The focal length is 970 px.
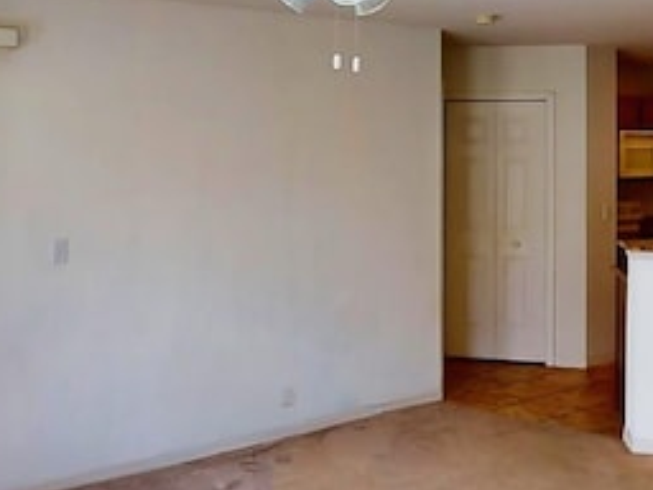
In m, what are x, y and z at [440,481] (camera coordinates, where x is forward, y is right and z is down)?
(4.52, 0.53, 1.12)

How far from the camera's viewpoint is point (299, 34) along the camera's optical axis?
5326 millimetres

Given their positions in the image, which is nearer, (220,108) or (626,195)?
(220,108)

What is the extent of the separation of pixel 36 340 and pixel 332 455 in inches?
64.3

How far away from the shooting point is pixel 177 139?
15.7 feet

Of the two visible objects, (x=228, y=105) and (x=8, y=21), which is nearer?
(x=8, y=21)

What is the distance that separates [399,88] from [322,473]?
2421mm

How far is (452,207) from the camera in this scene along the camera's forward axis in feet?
24.2

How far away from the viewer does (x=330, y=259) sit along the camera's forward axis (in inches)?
216

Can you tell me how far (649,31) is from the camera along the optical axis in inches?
242

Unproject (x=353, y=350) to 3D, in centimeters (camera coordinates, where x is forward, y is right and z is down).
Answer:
(563, 15, 62)

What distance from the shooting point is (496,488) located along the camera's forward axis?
441cm

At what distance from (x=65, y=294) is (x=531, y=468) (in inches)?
94.8

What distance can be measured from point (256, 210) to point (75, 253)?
1.08 meters

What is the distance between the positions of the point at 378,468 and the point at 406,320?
1.38 meters

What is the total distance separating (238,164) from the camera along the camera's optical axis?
16.6ft

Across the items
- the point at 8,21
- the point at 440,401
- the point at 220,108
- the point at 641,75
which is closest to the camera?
the point at 8,21

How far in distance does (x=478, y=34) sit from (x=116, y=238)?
295 cm

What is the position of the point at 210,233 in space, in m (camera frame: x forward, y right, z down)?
(4.94, -0.60, -0.06)

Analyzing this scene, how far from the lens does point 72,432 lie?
4430 millimetres

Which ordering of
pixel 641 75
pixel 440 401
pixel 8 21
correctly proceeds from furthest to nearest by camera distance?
pixel 641 75
pixel 440 401
pixel 8 21

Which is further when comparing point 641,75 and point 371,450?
point 641,75

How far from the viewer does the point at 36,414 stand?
14.1 feet
